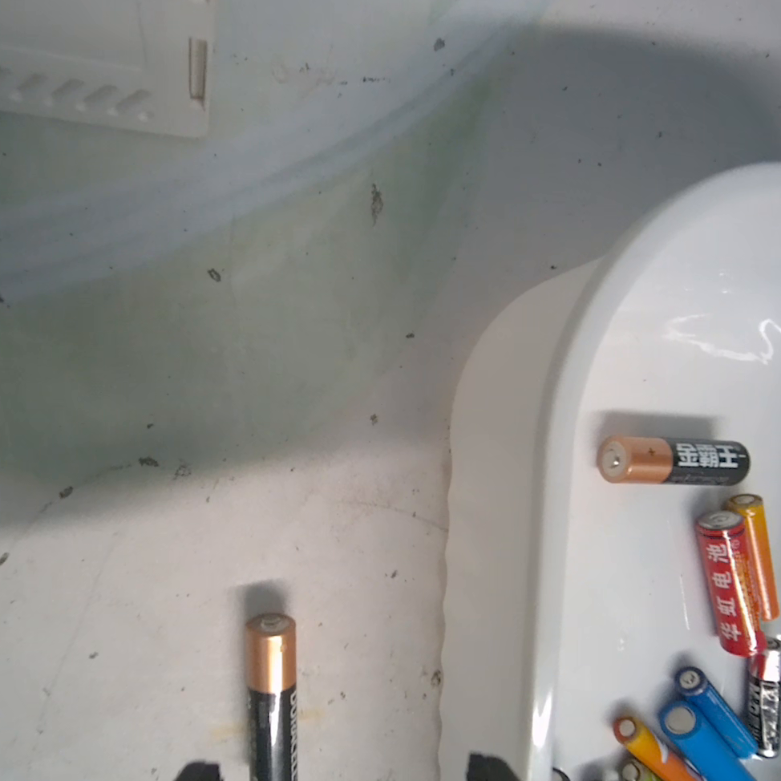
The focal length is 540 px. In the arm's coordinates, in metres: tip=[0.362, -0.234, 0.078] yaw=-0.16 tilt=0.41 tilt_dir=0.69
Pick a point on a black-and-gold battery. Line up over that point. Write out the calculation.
Black-and-gold battery: at (273, 710)
Where the gripper would land: (287, 622)
Error right in the picture ≈ -0.005 m
Error up in the picture ≈ -0.022 m
Picture right, in the arm's axes = (cos(yaw), sin(yaw)) = (cos(-0.16), sin(-0.16)) = (0.987, -0.159)
Picture up, in the arm's axes = (-sin(yaw), cos(yaw)) = (0.159, 0.987)
Move = error right * picture right + error up * picture up = -0.005 * (0.987, -0.159) + (-0.022) * (0.159, 0.987) = (-0.008, -0.021) m
Target = tip + move = (0.362, -0.234) + (-0.008, -0.021) = (0.354, -0.255) m
Length of the move = sqrt((-0.008)^2 + (-0.021)^2) = 0.022 m
Lined up before the move (within 0.02 m)? 0.022 >= 0.02, so no
